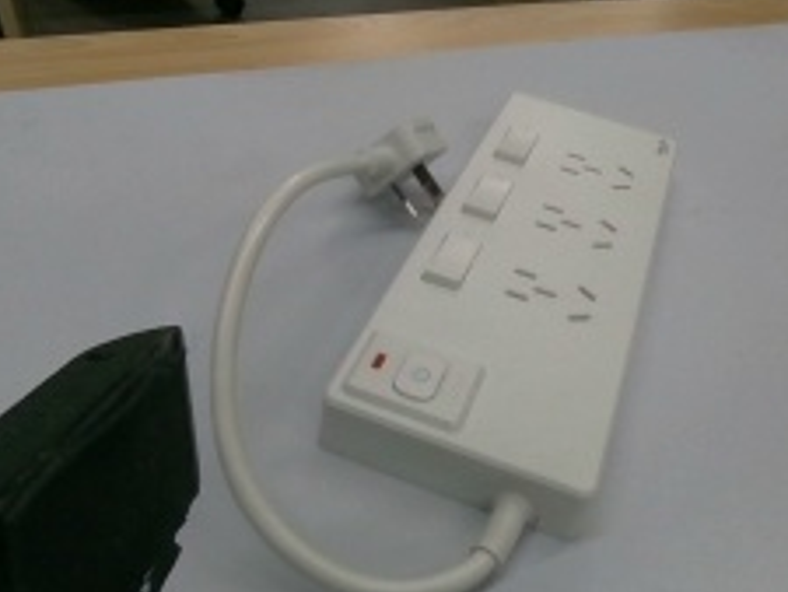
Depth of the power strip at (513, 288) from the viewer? 27.2 cm.
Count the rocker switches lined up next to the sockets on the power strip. There are three rocker switches next to the sockets.
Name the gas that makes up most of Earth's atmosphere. Nitrogen
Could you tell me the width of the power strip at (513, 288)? 8.5 cm.
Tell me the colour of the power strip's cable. The cable is white.
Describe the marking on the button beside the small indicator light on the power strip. The button is marked with a small circle.
